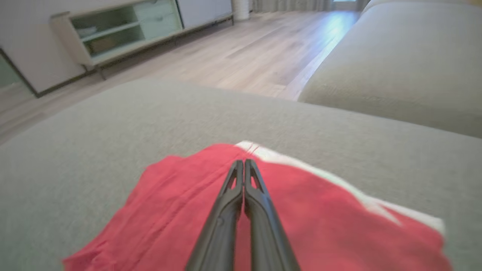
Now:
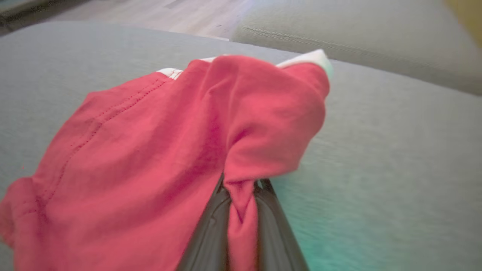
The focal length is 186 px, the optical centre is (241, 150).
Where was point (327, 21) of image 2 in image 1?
[423, 80]
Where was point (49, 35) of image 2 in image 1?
[143, 96]
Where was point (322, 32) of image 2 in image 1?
[419, 92]
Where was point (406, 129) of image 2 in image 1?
out of view
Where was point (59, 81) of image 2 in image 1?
[158, 153]
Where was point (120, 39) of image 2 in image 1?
[210, 105]
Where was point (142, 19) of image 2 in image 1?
[206, 68]
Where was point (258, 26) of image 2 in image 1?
[340, 84]
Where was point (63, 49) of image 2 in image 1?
[157, 113]
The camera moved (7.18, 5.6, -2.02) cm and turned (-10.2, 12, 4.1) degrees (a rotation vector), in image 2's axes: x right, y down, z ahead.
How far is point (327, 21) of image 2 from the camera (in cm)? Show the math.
Match in image 1: (423, 80)
Lens distortion: too large to triangulate
Depth ≈ 37.5 cm
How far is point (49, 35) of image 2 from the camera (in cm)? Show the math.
Match in image 1: (143, 96)
Lens distortion: too large to triangulate
Depth ≈ 30.0 cm
